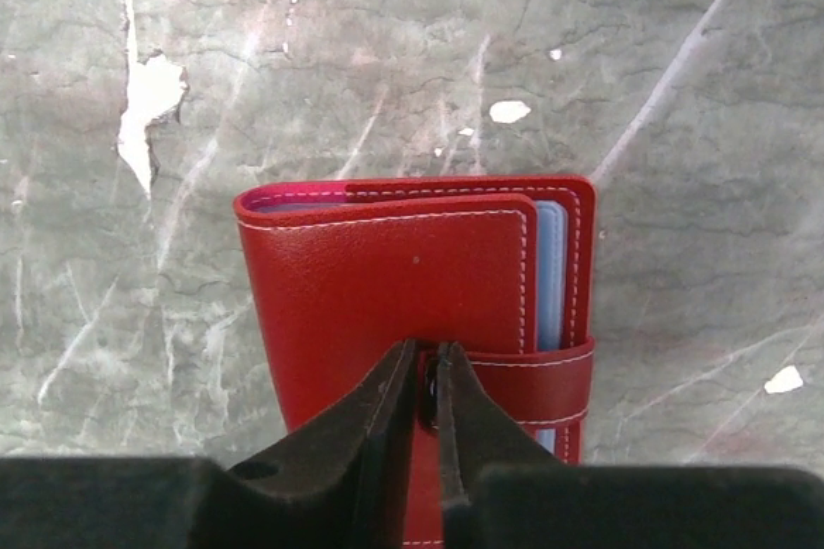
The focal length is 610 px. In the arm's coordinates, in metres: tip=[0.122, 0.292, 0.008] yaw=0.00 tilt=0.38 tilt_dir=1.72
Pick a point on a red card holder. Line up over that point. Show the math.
Red card holder: pixel (391, 260)
Where the gripper would land: (426, 331)
Gap right in the picture ≈ -0.006 m
Gap up in the picture ≈ 0.027 m
Picture right, in the arm's axes = (cos(yaw), sin(yaw)) = (cos(0.00), sin(0.00)) = (1.000, 0.000)
Picture up, in the arm's axes = (-sin(yaw), cos(yaw)) = (0.000, 1.000)
Move = gap right · picture right + gap up · picture up = -0.006 · (1.000, 0.000) + 0.027 · (0.000, 1.000) = (-0.006, 0.027) m
Target = tip + move = (0.122, 0.292) + (-0.006, 0.027) = (0.116, 0.319) m
Length of the move = √((-0.006)² + 0.027²) = 0.028 m
Lined up before moving (within 0.02 m)? 0.028 ≥ 0.02, so no
